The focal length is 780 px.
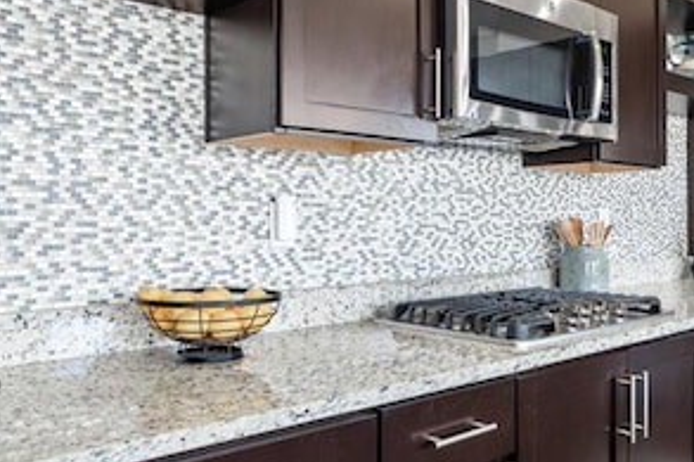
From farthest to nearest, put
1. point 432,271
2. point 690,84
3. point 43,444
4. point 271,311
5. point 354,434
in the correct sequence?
point 690,84 > point 432,271 > point 271,311 > point 354,434 > point 43,444

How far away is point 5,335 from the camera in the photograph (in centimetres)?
154

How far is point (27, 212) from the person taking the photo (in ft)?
5.23

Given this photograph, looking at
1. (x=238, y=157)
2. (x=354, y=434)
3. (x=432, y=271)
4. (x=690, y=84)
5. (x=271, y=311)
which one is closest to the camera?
(x=354, y=434)

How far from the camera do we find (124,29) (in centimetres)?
173

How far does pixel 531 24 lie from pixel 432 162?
535 mm

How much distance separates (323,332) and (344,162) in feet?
1.57

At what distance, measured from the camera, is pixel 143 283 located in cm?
175

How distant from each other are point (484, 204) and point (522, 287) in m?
0.33

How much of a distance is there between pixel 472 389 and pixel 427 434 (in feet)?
0.47

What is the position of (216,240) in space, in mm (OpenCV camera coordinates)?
(-301, 22, 1876)

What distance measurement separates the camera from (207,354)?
1.62 metres

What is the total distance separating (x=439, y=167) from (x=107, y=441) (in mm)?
1553

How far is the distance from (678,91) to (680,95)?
9 centimetres

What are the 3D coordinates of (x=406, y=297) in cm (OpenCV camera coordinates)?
(18, 19, 225)

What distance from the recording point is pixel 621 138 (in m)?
2.44

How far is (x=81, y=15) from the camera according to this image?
167 centimetres

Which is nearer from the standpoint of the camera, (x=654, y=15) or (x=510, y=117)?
(x=510, y=117)

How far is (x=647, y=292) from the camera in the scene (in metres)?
2.91

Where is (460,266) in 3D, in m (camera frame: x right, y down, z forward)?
(0.37, 0.11, 2.48)

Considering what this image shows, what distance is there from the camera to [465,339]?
180cm

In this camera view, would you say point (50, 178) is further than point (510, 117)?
No

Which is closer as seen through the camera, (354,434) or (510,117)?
(354,434)
